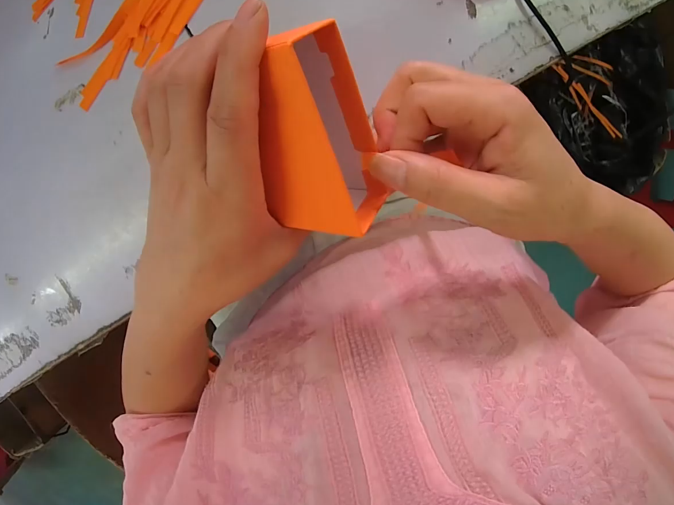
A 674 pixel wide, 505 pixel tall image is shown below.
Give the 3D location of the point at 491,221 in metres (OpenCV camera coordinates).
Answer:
(0.067, -0.013, 0.143)

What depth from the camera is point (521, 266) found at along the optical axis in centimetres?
25.4

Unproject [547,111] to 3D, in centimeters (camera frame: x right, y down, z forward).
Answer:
(39.1, -24.6, 52.5)

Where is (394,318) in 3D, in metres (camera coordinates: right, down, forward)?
(0.040, 0.045, 0.240)

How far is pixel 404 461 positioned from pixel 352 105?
18.2cm

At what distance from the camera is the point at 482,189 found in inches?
5.52

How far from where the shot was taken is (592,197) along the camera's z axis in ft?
0.493

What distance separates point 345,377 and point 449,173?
13.5 cm

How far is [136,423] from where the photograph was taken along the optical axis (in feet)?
0.791

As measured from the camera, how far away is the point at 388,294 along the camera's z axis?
26.7 cm

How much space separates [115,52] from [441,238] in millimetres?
316

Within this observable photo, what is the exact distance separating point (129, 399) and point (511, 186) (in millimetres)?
323

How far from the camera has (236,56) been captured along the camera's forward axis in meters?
0.105

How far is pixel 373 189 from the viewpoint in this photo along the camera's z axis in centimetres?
18.3

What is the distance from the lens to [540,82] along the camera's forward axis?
50.7 cm

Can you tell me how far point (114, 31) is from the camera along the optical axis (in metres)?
0.204
